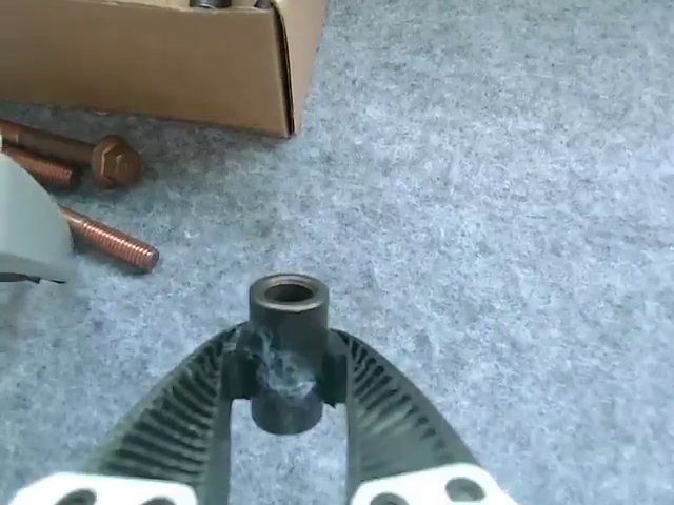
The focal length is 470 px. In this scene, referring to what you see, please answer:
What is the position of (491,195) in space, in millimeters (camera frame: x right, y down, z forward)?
(58, -23, 188)

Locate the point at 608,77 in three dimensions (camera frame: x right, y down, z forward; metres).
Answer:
(0.114, -0.076, 0.207)

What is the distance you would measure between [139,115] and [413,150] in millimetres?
110

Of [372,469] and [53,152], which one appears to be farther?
[53,152]

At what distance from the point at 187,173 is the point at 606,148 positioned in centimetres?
17.1

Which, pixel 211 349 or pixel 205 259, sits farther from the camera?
pixel 205 259

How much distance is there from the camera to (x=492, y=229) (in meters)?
0.182

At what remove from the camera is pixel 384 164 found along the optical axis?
0.195 metres

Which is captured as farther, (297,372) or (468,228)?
(468,228)

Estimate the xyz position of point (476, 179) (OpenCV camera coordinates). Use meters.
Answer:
(0.053, -0.029, 0.191)

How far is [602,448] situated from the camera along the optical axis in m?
0.153

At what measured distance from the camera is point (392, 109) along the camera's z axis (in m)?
0.205

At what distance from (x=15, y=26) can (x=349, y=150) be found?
4.75 inches

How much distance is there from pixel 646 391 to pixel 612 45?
0.495 ft

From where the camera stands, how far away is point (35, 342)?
0.169m

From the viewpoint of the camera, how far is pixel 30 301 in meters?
0.175

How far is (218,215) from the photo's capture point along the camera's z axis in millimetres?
188

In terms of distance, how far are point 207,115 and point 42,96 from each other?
2.51 inches

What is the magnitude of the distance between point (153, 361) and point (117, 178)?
73 millimetres

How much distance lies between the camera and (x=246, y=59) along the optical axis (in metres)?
0.153

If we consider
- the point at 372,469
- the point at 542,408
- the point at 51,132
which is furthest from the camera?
the point at 51,132

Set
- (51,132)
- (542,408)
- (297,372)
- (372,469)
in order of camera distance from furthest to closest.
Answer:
(51,132), (542,408), (297,372), (372,469)

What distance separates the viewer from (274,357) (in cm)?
10.5
